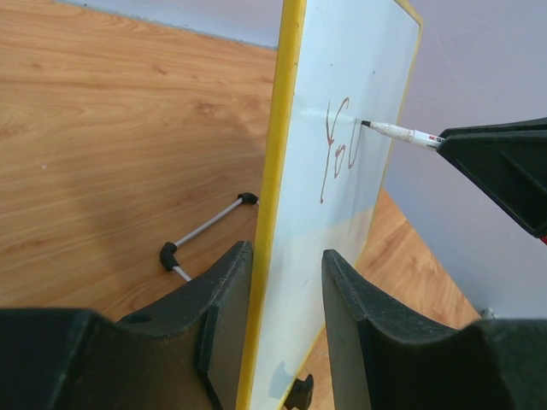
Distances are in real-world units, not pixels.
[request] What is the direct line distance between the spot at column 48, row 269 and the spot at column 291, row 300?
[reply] 16.5 cm
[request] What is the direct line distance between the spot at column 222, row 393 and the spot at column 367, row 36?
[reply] 17.2 cm
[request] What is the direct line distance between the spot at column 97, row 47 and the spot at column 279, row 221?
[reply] 36.9 cm
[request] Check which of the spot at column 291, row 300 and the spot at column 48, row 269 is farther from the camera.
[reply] the spot at column 48, row 269
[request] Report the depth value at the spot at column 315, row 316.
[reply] 26.4 cm
